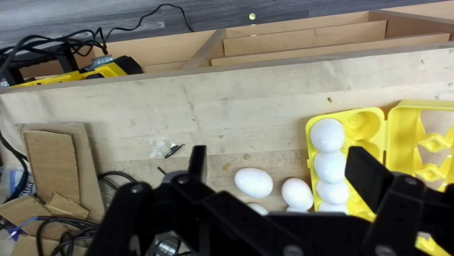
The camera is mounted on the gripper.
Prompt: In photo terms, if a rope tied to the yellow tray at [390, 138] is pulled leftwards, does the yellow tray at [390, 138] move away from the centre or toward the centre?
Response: toward the centre

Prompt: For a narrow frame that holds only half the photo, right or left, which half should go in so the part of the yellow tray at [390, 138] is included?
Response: right

